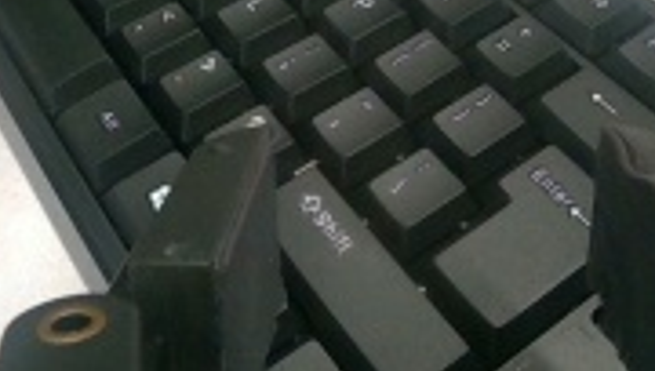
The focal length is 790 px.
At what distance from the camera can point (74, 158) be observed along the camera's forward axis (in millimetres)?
160

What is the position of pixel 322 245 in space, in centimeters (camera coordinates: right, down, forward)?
(-0.1, 1.0, 13.9)

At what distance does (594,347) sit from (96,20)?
0.127m

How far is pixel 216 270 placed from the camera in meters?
0.072

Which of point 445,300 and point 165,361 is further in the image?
point 445,300

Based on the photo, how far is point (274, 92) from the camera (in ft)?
0.529

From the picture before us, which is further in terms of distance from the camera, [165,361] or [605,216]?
[605,216]

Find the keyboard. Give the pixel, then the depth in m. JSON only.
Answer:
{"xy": [325, 20], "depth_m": 0.170}

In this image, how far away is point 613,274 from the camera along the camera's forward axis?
9.3cm

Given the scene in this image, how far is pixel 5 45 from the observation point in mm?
181

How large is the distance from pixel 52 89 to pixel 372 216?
0.074 meters

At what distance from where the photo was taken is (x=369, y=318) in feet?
0.431

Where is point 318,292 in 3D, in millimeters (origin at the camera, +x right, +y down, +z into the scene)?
(-1, 18, 135)

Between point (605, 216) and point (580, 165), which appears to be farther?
point (580, 165)

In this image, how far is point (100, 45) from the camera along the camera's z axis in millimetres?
172

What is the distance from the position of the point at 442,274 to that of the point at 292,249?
2.6 cm

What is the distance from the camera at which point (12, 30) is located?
0.180 meters

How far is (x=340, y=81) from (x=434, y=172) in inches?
1.18
